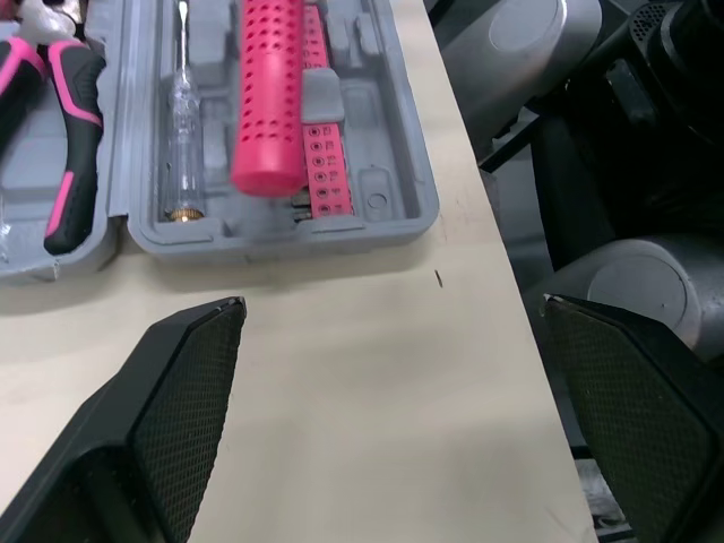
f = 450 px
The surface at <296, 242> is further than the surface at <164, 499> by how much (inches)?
3.8

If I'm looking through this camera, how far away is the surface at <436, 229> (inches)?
7.3

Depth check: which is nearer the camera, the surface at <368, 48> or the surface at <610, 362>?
surface at <610, 362>

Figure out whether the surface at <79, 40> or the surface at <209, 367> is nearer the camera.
surface at <209, 367>

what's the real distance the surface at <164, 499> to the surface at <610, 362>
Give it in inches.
2.9

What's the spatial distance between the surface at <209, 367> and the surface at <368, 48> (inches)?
6.8

